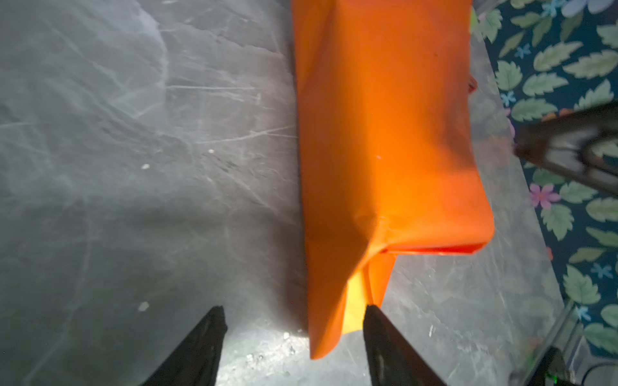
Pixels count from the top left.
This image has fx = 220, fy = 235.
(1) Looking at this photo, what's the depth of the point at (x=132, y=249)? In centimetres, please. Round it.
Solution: approximately 12 centimetres
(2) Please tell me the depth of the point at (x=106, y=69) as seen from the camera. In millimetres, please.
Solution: approximately 128 millimetres
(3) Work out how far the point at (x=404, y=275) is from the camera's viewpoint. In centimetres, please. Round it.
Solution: approximately 22 centimetres
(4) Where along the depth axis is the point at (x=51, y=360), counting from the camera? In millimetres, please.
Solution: approximately 96 millimetres
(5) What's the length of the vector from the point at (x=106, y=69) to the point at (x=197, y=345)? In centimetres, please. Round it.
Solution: approximately 15 centimetres
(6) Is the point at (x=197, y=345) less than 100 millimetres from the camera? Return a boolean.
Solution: true
